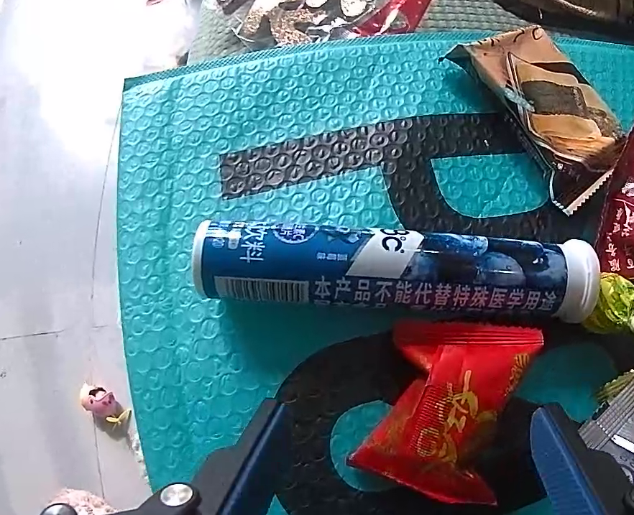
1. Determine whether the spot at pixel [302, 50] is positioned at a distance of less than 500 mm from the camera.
yes
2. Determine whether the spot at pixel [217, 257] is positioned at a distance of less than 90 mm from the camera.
no
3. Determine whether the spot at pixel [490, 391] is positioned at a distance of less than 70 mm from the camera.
no
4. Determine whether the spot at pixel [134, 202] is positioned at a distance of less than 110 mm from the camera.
no
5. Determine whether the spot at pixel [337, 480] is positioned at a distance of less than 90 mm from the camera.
no
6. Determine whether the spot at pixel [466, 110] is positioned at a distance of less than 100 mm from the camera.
no
